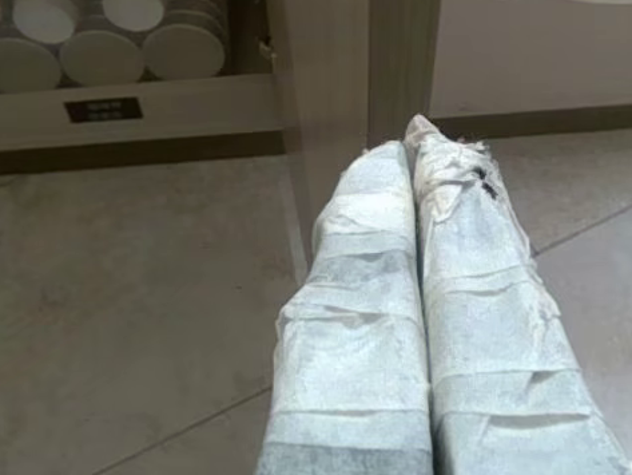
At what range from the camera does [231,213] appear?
88.0cm

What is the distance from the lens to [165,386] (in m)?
0.78

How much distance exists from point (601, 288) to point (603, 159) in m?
0.15

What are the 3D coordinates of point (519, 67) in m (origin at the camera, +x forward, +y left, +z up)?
(0.812, -0.195, 0.162)

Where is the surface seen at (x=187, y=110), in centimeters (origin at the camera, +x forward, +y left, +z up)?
(84.1, 12.4, 12.4)

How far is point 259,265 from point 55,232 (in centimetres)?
21.4

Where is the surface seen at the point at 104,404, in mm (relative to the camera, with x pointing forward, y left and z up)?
(774, 187, -149)

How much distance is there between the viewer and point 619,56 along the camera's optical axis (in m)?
0.80

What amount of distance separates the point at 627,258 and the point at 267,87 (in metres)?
0.39

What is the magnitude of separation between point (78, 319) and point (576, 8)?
0.54 m

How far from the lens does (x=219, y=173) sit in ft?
2.98

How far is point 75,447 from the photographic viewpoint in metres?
0.75

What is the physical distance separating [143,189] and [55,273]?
0.12m

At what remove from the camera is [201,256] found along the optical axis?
85.4 centimetres

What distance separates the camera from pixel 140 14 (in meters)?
0.78

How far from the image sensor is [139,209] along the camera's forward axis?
34.94 inches

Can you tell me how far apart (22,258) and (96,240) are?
0.07 meters

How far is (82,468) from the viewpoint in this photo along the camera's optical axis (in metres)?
0.74
